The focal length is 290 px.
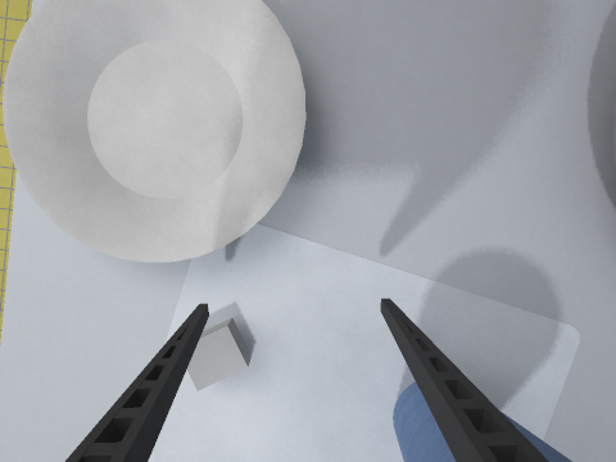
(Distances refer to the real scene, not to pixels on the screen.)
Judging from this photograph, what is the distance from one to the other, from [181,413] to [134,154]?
5.78 inches

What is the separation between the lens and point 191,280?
0.158 meters

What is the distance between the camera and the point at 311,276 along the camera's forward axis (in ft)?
0.531

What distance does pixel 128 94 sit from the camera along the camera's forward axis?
148 millimetres

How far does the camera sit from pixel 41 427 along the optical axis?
156mm

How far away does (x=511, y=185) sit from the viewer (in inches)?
6.56

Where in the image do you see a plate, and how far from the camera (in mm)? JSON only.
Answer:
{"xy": [154, 121], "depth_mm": 150}

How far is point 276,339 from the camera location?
0.532 ft

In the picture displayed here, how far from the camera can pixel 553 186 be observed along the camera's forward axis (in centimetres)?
16.8

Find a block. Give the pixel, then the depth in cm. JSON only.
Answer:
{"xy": [218, 354], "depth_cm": 14.8}

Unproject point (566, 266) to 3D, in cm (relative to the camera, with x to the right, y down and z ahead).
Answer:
(14.1, 1.9, 17.0)

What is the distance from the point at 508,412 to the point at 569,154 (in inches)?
5.74

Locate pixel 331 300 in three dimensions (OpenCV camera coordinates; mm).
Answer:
(12, 39, 163)

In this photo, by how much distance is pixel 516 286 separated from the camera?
0.169 meters

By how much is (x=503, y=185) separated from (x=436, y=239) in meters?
0.046
